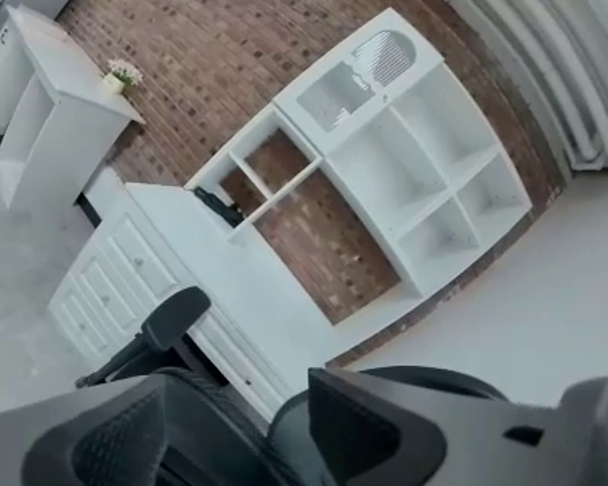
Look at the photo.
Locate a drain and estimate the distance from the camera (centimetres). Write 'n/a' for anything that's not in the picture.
n/a
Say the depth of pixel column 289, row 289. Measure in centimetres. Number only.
112.6
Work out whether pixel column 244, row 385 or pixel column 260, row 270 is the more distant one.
pixel column 260, row 270
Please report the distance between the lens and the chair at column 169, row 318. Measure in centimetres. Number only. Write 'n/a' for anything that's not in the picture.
45.5
